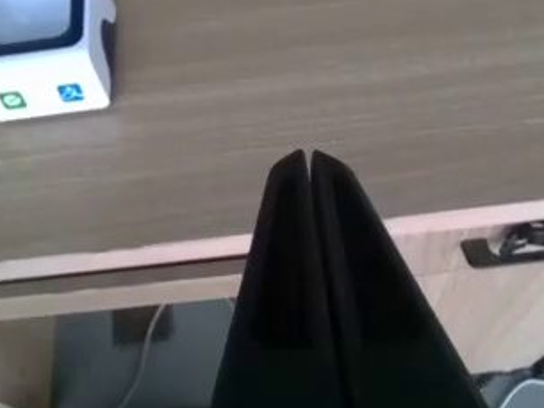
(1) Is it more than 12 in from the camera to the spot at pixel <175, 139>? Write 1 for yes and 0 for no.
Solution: 1
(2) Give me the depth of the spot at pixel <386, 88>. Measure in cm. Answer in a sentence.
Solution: The camera sees the spot at pixel <386, 88> at a depth of 42.9 cm.
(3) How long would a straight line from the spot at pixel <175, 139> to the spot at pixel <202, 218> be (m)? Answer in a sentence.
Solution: In the real scene, the spot at pixel <175, 139> and the spot at pixel <202, 218> are separated by 0.067 m, point to point.
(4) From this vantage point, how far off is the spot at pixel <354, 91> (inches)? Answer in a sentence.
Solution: The spot at pixel <354, 91> sits 16.9 in from the camera.
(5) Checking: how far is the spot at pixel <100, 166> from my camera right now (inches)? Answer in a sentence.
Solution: Looking through the camera, the spot at pixel <100, 166> is about 16.0 in away.
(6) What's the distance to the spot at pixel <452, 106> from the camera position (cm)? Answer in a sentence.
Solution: The estimated depth of the spot at pixel <452, 106> from the camera is 41.9 cm.
